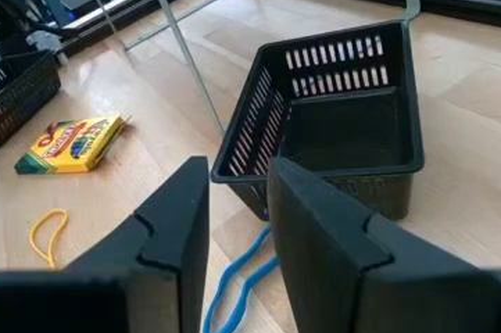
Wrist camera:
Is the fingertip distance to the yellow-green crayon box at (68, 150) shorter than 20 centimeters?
nope

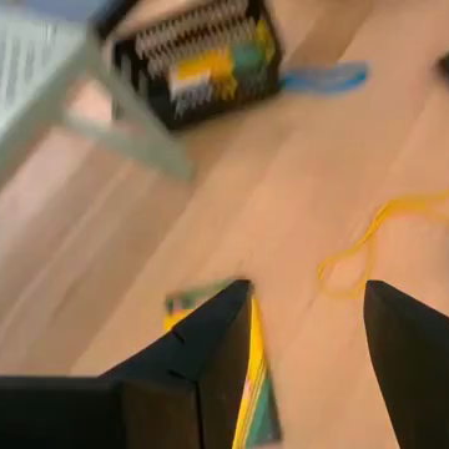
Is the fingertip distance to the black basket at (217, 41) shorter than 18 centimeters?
nope

